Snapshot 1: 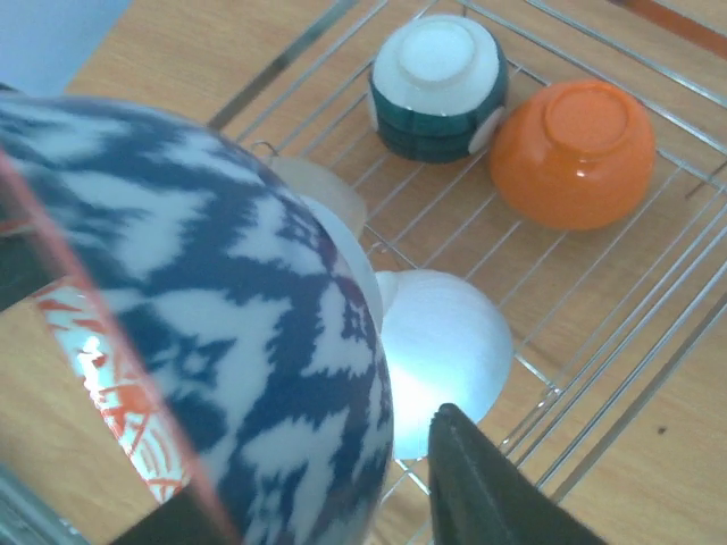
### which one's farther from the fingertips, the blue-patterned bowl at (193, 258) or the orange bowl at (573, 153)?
orange bowl

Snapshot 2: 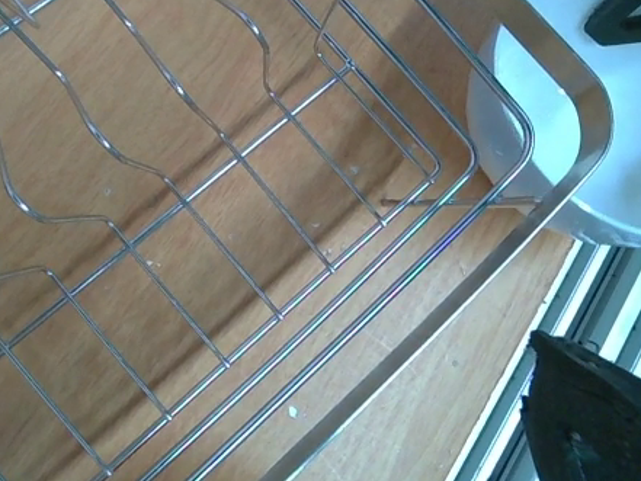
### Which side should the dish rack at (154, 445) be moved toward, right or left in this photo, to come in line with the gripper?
right

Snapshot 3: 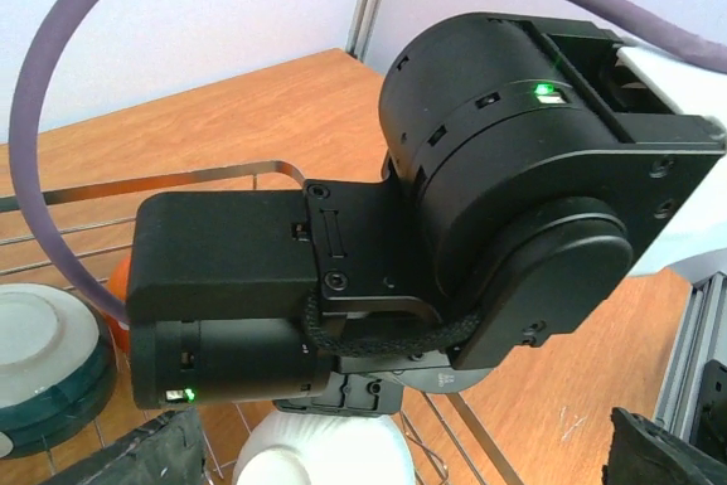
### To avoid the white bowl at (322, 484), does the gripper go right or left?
right

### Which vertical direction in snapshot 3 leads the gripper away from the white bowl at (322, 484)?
up

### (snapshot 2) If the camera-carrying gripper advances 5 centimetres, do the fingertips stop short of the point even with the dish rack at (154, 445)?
Yes

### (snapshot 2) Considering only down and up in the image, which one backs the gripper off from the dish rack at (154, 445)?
up

